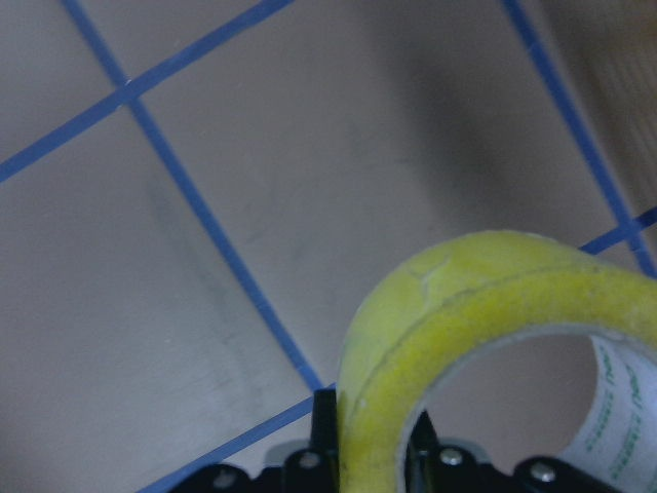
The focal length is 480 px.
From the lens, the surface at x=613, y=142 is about 31.2 centimetres away.
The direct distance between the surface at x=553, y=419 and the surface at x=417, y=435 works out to 26.5 centimetres.
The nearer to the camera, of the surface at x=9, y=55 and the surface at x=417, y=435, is the surface at x=417, y=435.
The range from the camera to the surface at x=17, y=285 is 32.2 centimetres.
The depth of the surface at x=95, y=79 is 30.3 centimetres.
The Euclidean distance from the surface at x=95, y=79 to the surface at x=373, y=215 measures 19.7 centimetres.
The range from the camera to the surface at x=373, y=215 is 31.7 centimetres.
